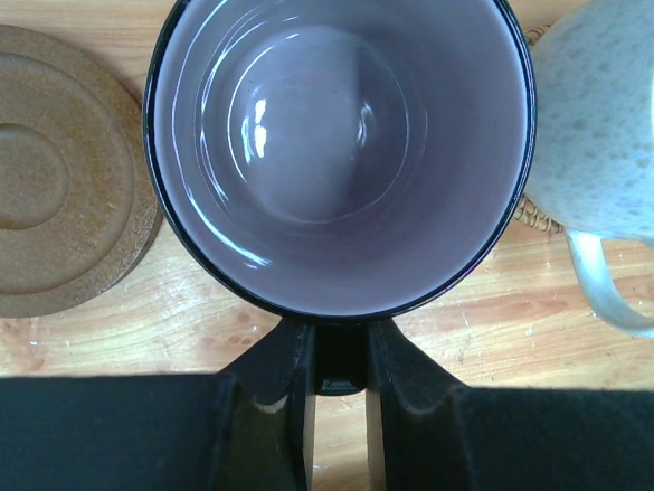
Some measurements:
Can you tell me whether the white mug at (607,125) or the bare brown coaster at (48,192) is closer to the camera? The white mug
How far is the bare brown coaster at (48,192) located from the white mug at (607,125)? 20.1 cm
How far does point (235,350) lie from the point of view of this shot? 20.1 cm
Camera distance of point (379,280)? 11.0 cm
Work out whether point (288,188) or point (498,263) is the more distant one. Point (498,263)
